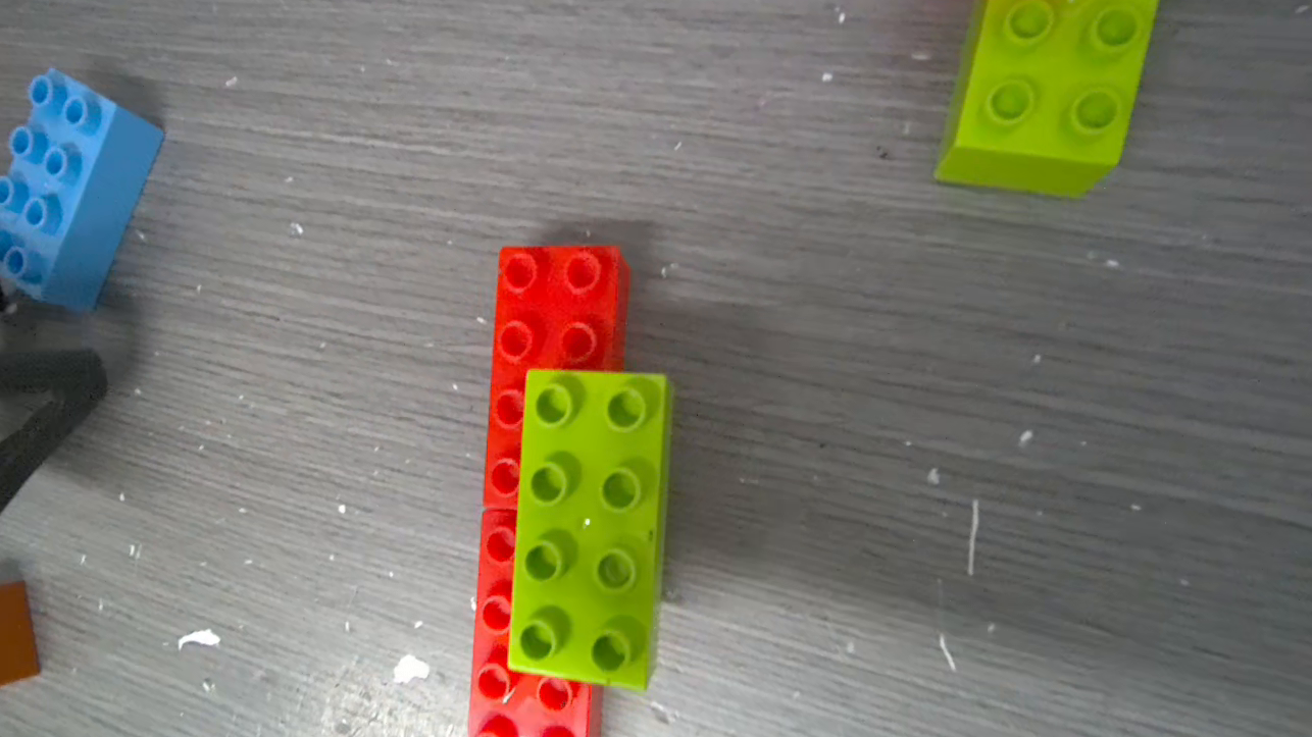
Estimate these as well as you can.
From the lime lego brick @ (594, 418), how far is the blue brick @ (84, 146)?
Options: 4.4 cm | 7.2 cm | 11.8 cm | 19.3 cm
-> 19.3 cm
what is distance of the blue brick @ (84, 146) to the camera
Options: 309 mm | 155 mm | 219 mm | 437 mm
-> 219 mm
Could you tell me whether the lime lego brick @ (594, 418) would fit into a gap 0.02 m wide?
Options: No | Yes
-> No
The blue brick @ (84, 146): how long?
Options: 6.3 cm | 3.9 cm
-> 6.3 cm
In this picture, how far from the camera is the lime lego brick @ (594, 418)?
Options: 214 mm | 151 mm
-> 151 mm
